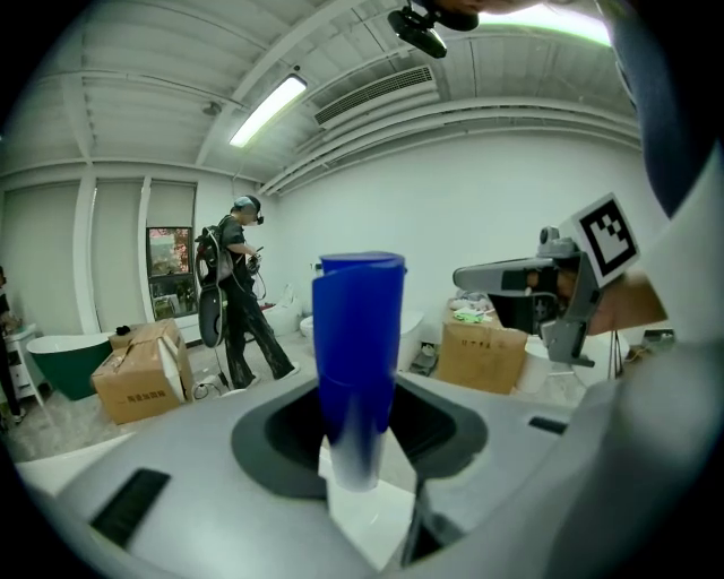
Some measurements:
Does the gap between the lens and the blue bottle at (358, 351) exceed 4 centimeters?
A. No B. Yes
B
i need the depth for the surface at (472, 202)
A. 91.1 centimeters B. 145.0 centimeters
B
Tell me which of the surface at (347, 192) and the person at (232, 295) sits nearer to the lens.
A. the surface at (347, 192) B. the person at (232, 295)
B
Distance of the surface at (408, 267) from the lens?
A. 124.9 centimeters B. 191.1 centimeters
B
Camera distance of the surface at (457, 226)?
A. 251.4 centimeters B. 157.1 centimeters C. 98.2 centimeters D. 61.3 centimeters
B
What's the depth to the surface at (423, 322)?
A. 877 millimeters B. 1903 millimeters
B
